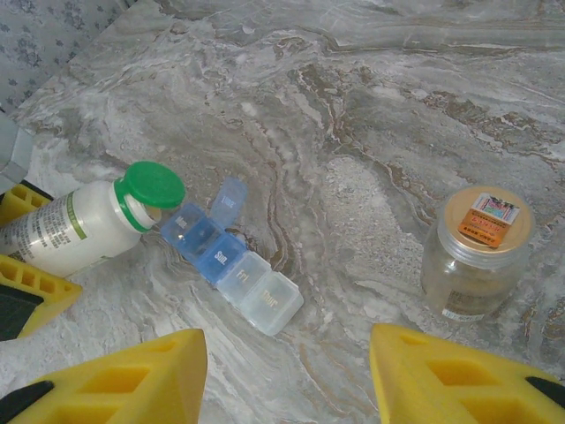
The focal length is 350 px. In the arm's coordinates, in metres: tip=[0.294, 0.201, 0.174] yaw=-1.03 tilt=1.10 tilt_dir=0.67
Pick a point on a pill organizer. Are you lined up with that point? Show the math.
Pill organizer: pixel (231, 265)
Spot straight below the gripper: (353, 412)
Gap right in the picture ≈ -0.077 m
Gap up in the picture ≈ 0.101 m
Picture right, in the arm's axes = (cos(yaw), sin(yaw)) = (cos(-1.03), sin(-1.03)) = (0.515, -0.857)
Picture up, in the arm's axes = (-sin(yaw), cos(yaw)) = (0.857, 0.515)
Move = gap right × picture right + gap up × picture up = -0.077 × (0.515, -0.857) + 0.101 × (0.857, 0.515) = (0.047, 0.118) m
Target = tip + move = (0.294, 0.201) + (0.047, 0.118) = (0.341, 0.319) m
Distance to move = √(0.047² + 0.118²) = 0.127 m
Lined up (within 0.02 m)? 0.127 ≥ 0.02, so no
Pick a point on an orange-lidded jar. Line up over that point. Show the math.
Orange-lidded jar: pixel (476, 252)
Spot straight below the gripper: (353, 412)
Gap right in the picture ≈ 0.073 m
Gap up in the picture ≈ 0.050 m
Picture right, in the arm's axes = (cos(yaw), sin(yaw)) = (cos(-1.03), sin(-1.03)) = (0.515, -0.857)
Picture up, in the arm's axes = (-sin(yaw), cos(yaw)) = (0.857, 0.515)
Move = gap right × picture right + gap up × picture up = 0.073 × (0.515, -0.857) + 0.050 × (0.857, 0.515) = (0.080, -0.037) m
Target = tip + move = (0.294, 0.201) + (0.080, -0.037) = (0.374, 0.164) m
Distance to move = √(0.080² + (-0.037)²) = 0.088 m
Lined up already (within 0.02 m)? 0.088 ≥ 0.02, so no
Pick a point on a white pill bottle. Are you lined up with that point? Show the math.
White pill bottle: pixel (71, 224)
Spot straight below the gripper: (353, 412)
Gap right in the picture ≈ -0.145 m
Gap up in the picture ≈ 0.093 m
Picture right, in the arm's axes = (cos(yaw), sin(yaw)) = (cos(-1.03), sin(-1.03)) = (0.515, -0.857)
Picture up, in the arm's axes = (-sin(yaw), cos(yaw)) = (0.857, 0.515)
Move = gap right × picture right + gap up × picture up = -0.145 × (0.515, -0.857) + 0.093 × (0.857, 0.515) = (0.005, 0.172) m
Target = tip + move = (0.294, 0.201) + (0.005, 0.172) = (0.299, 0.373) m
Distance to move = √(0.005² + 0.172²) = 0.172 m
Lined up (within 0.02 m)? 0.172 ≥ 0.02, so no
